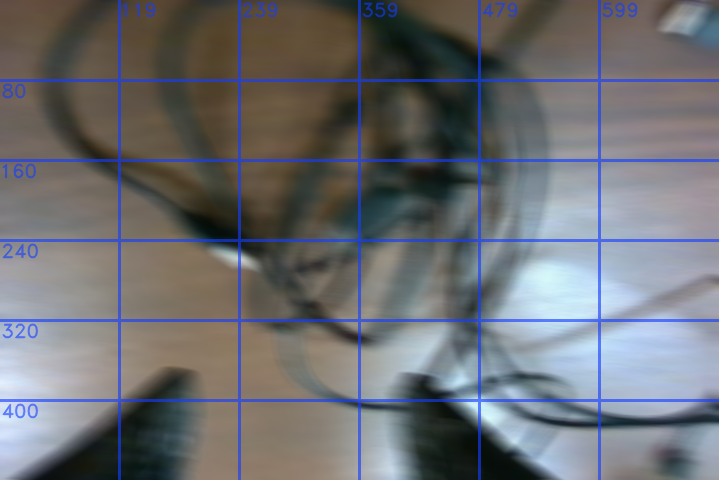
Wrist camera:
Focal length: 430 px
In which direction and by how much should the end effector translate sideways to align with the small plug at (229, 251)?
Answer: 1.2 inches left, approximately.
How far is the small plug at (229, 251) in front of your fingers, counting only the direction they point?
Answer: Something like 3.2 inches.
